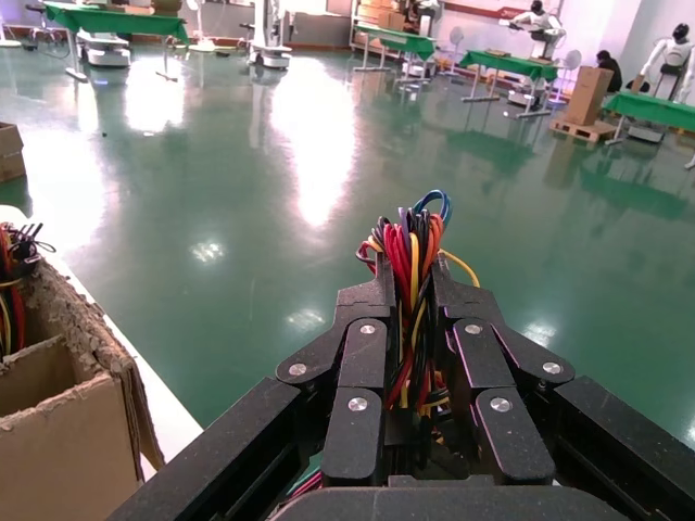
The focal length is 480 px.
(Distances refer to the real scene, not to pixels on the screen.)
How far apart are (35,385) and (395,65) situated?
9.004 m

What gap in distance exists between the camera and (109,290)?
210.5 cm

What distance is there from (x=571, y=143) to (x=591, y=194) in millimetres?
1856

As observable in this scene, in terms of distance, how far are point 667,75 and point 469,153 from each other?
365.1 centimetres

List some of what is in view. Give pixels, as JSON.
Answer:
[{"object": "wires", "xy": [408, 244]}]

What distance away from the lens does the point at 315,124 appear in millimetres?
4691

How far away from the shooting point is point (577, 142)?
18.975ft

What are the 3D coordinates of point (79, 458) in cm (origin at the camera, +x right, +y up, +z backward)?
(-16.6, -12.3, -30.3)

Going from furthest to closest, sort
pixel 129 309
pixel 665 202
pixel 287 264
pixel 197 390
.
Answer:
pixel 665 202 > pixel 287 264 > pixel 129 309 > pixel 197 390

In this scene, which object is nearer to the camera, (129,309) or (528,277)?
(129,309)

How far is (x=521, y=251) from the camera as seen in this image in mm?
3043

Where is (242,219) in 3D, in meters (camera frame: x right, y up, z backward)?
(-0.608, 0.239, -2.830)

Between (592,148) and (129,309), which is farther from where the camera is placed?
(592,148)

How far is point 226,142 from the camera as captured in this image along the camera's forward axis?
3.869m

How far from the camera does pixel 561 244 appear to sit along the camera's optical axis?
321.5 cm

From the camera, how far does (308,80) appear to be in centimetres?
636.7

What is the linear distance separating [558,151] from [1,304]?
226.89 inches

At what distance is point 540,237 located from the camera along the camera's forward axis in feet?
10.759
